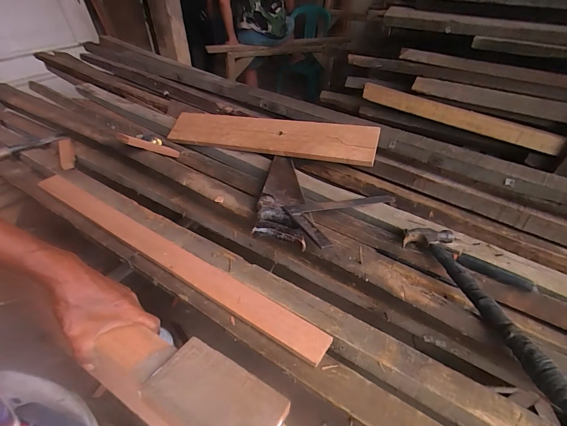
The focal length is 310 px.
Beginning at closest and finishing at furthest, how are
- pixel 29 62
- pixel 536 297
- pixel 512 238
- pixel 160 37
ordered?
pixel 536 297, pixel 512 238, pixel 160 37, pixel 29 62

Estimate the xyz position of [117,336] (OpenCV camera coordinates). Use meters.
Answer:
(-0.215, 0.159, 0.404)

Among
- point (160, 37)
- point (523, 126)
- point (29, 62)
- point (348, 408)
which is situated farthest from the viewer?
point (29, 62)

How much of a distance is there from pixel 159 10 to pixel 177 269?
1.077 m

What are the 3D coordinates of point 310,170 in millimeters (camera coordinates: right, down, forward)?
(71, -113, 830)

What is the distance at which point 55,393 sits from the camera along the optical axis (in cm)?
47.9

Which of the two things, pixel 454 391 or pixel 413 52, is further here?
pixel 413 52

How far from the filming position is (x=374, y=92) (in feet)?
3.846

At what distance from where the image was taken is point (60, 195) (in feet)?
2.372

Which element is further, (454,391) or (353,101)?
(353,101)

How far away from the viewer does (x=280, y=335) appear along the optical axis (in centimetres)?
48.7

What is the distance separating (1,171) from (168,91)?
1.869 feet

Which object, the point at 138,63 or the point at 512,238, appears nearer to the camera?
the point at 512,238

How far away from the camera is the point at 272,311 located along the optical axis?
0.517 m

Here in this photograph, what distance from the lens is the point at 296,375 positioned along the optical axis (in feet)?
1.506

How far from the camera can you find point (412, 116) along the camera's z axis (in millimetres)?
1173

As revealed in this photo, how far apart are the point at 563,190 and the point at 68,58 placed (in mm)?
1865

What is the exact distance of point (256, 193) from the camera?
2.394 feet

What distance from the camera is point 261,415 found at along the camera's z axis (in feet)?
1.094

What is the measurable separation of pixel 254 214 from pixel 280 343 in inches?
9.56

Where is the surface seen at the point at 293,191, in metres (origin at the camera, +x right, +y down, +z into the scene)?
(0.022, -0.047, 0.669)

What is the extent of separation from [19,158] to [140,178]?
39.7 centimetres

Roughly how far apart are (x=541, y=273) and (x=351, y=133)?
45.8 cm
